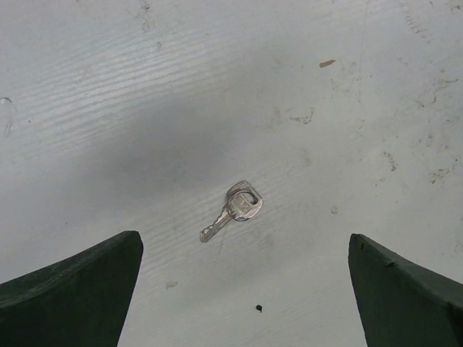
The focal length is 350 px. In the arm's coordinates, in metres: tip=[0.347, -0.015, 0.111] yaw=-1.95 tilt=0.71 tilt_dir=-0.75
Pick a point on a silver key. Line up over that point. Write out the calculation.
Silver key: pixel (244, 201)
Where the gripper would land: (206, 190)
Error right in the picture ≈ 0.027 m
Error up in the picture ≈ -0.010 m
Picture right, in the arm's axes = (cos(yaw), sin(yaw)) = (cos(-1.95), sin(-1.95)) = (-0.370, -0.929)
Picture up, in the arm's axes = (-sin(yaw), cos(yaw)) = (0.929, -0.370)
Move = error right * picture right + error up * picture up = 0.027 * (-0.370, -0.929) + (-0.010) * (0.929, -0.370) = (-0.019, -0.021) m
New position = tip + move = (0.347, -0.015) + (-0.019, -0.021) = (0.328, -0.036) m
Length of the move = sqrt((-0.019)^2 + (-0.021)^2) = 0.028 m
Lined up already (within 0.02 m)? 0.028 >= 0.02, so no
